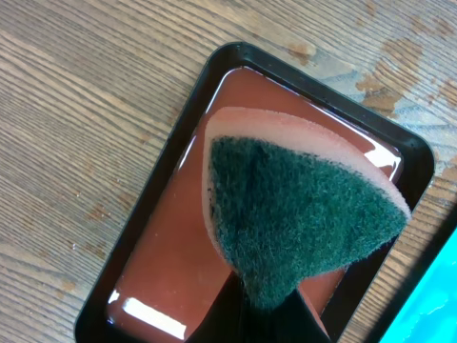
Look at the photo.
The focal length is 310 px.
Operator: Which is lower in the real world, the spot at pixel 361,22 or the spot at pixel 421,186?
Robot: The spot at pixel 361,22.
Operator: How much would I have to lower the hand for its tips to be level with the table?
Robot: Approximately 6.9 in.
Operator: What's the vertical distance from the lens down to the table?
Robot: Approximately 10.6 in.
